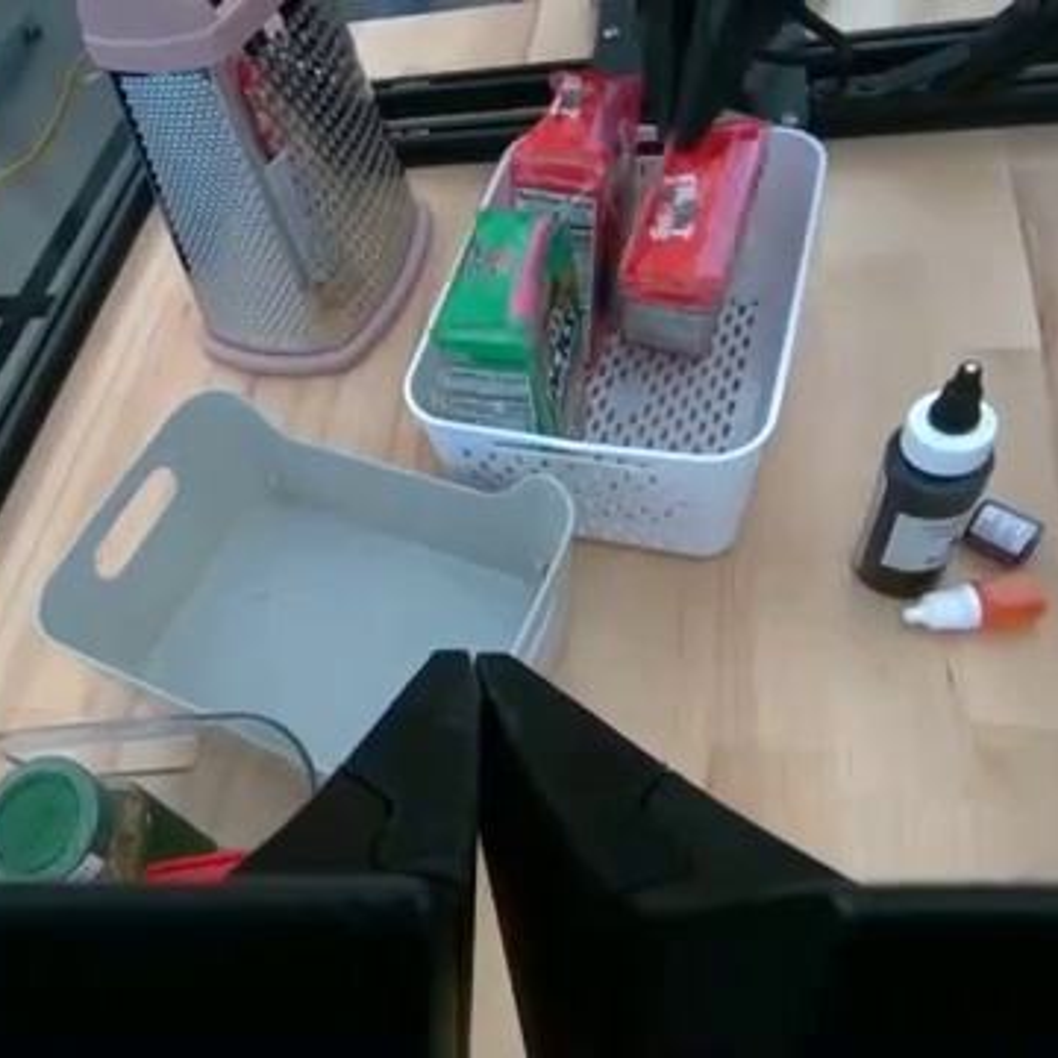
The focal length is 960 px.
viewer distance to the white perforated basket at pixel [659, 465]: 36 cm
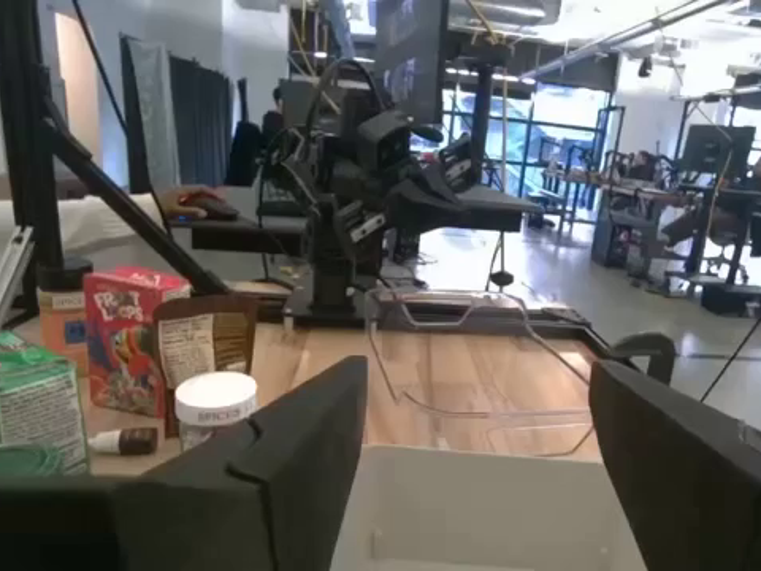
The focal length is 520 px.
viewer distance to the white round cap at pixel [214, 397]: 29 cm
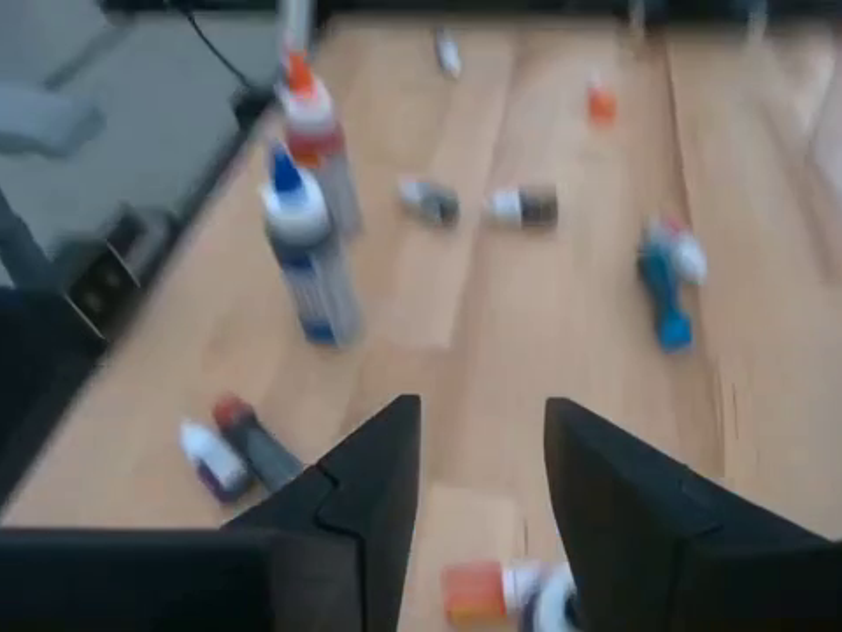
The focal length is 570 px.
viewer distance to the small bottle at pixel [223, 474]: 26 cm
